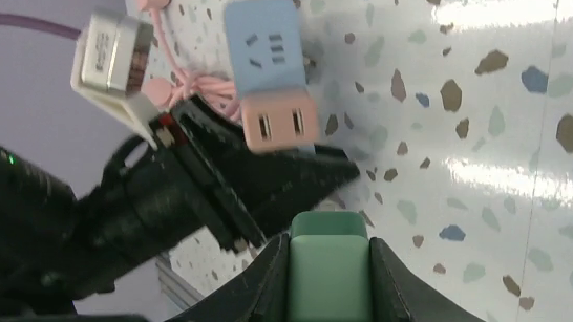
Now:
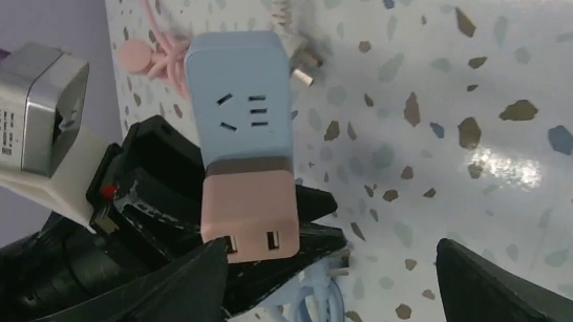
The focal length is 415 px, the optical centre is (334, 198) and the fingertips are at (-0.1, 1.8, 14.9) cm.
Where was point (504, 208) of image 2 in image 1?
[494, 160]
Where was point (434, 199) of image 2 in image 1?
[431, 168]
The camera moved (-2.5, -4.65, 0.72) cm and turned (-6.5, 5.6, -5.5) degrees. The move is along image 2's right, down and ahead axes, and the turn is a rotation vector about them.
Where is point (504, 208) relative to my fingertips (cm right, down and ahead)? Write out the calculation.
Match in image 1: (494, 160)
Lens distortion: small
Without the rotation = (494, 160) rotated by (6.5, -5.6, 5.5) degrees = (456, 127)
Shift in y = 127 - 208 = -81 px
Pixels from centre = 127 - 198 = -71 px
Depth = (focal length · move down - pixels from centre · move ahead) / shift = (415 · (-4.65) - (-71) · 0.72) / (-81) = (-1929.75 - (-51.12)) / (-81) = -1878.63 / (-81) = 23.2 cm
Right of the camera = (x - centre x) · depth / focal length = (504 - 334) · 23.2 / 415 = 9.5 cm
Down from the camera = (y - centre y) · depth / focal length = (208 - 198) · 23.2 / 415 = 0.6 cm
From the fingertips = (right, down, depth) - fingertips = (9.5, 0.6, 23.2) - (-0.1, 1.8, 14.9) = (9.6, -1.2, 8.3) cm
Would the fingertips close on that exact spot? no
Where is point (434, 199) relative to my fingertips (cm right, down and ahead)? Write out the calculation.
Match in image 1: (431, 168)
Lens distortion: small
Without the rotation = (431, 168) rotated by (6.5, -5.6, 5.5) degrees = (395, 129)
Shift in y = 129 - 199 = -70 px
Pixels from centre = 129 - 198 = -69 px
Depth = (focal length · move down - pixels from centre · move ahead) / shift = (415 · (-4.65) - (-69) · 0.72) / (-70) = (-1929.75 - (-49.68)) / (-70) = -1880.07 / (-70) = 26.9 cm
Right of the camera = (x - centre x) · depth / focal length = (434 - 334) · 26.9 / 415 = 6.5 cm
Down from the camera = (y - centre y) · depth / focal length = (199 - 198) · 26.9 / 415 = 0.1 cm
From the fingertips = (right, down, depth) - fingertips = (6.5, 0.1, 26.9) - (-0.1, 1.8, 14.9) = (6.6, -1.7, 12.0) cm
Would the fingertips close on that exact spot? no
